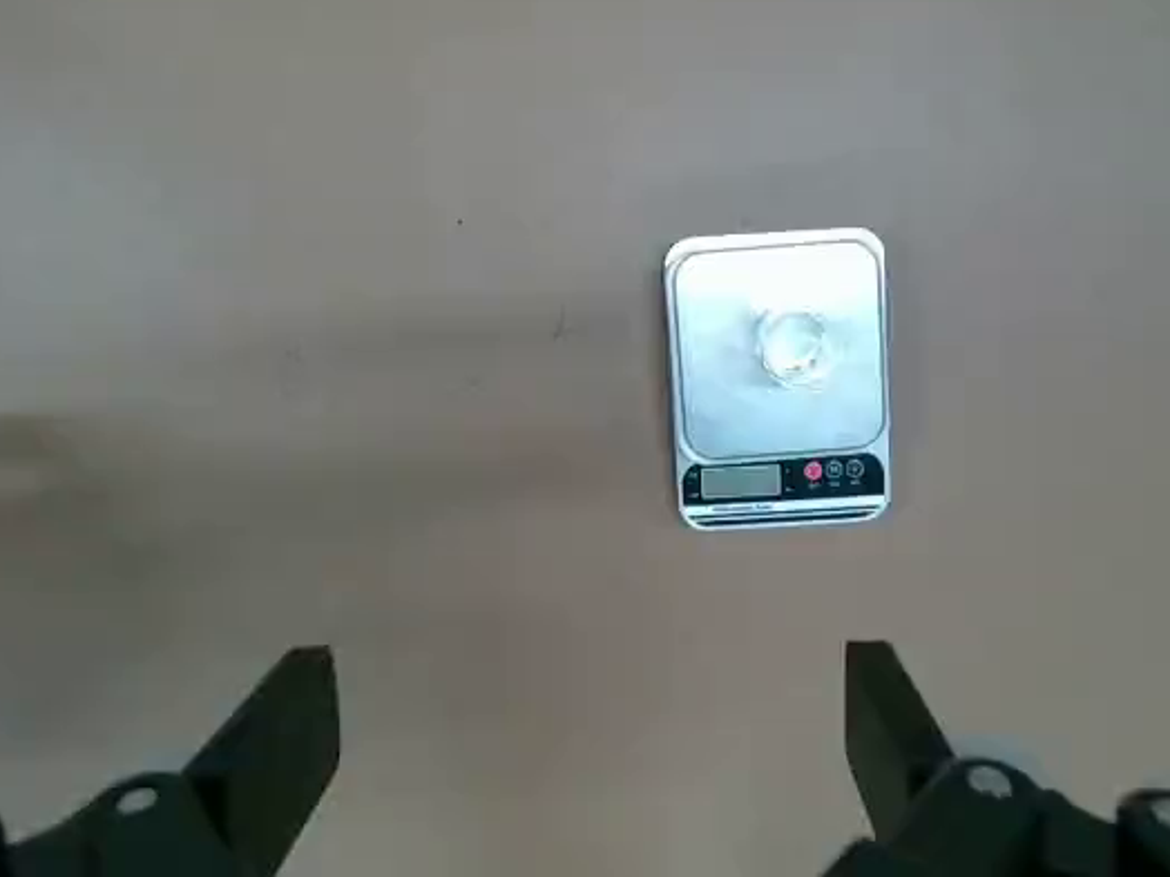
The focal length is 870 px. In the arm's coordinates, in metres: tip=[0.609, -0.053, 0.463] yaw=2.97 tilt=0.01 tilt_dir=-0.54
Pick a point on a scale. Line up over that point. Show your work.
Scale: pixel (773, 313)
Where the gripper would land: (639, 350)
Gap right in the picture: about 0.089 m
Gap up in the picture: about 0.028 m
Picture right, in the arm's axes = (cos(yaw), sin(yaw)) = (cos(2.97), sin(2.97)) = (-0.985, 0.171)
Picture up, in the arm's axes = (-sin(yaw), cos(yaw)) = (-0.171, -0.985)
Move = gap right * picture right + gap up * picture up = 0.089 * (-0.985, 0.171) + 0.028 * (-0.171, -0.985) = (-0.092, -0.012) m
New position = tip + move = (0.609, -0.053) + (-0.092, -0.012) = (0.517, -0.065) m
Distance to move = sqrt((-0.092)^2 + (-0.012)^2) = 0.093 m
Already lined up (within 0.02 m)? 0.093 >= 0.02, so no
